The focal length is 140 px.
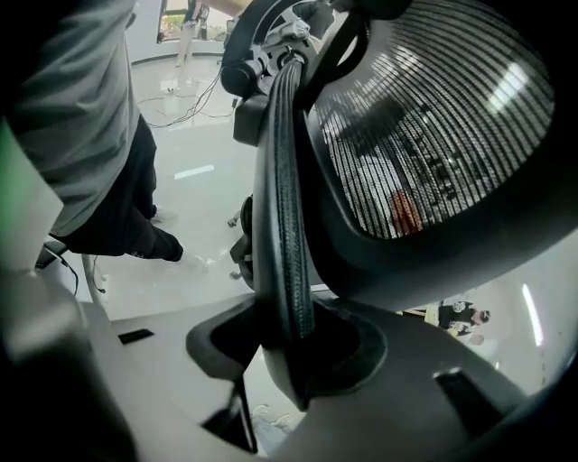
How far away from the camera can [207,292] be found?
2.787ft

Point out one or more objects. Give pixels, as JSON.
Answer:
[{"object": "backrest", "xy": [433, 126]}]

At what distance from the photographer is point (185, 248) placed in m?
0.888

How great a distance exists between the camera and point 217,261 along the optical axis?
970 millimetres

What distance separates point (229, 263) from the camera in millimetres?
1005

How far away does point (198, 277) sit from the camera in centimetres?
86.0

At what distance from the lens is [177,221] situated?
92.5 cm

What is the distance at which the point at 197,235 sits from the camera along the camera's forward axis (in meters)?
0.965

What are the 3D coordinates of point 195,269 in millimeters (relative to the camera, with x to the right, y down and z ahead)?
(-695, 308, 870)

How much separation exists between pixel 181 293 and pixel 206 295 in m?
0.184

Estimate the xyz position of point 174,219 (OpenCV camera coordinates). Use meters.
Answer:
(-0.934, -0.067, 0.918)

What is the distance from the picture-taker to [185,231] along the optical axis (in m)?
0.932
